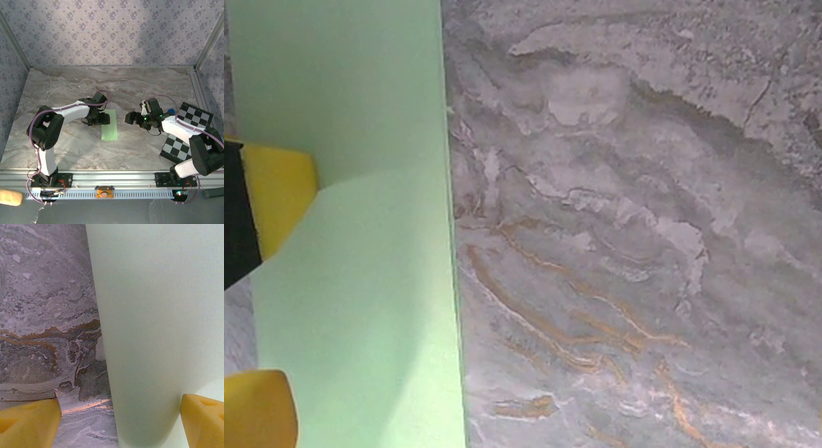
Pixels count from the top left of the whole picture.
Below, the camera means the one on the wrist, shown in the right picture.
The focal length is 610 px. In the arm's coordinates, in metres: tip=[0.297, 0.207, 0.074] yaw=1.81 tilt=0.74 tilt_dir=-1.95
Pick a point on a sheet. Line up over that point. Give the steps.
Sheet: at (350, 181)
Spot straight below the gripper: (709, 308)
Offset right in the picture: about -0.133 m
Offset up in the picture: about 0.027 m
Picture right, in the arm's axes = (cos(yaw), sin(yaw)) = (cos(1.81), sin(1.81)) = (-0.237, 0.972)
Picture up, in the arm's axes = (-sin(yaw), cos(yaw)) = (-0.972, -0.237)
Move = offset right * picture right + offset up * picture up = -0.133 * (-0.237, 0.972) + 0.027 * (-0.972, -0.237) = (0.005, -0.136) m
Goal = tip + move = (0.297, 0.207) + (0.005, -0.136) = (0.302, 0.071) m
Distance to move = sqrt(0.005^2 + (-0.136)^2) = 0.136 m
Lined up already (within 0.02 m)? 0.136 >= 0.02, so no
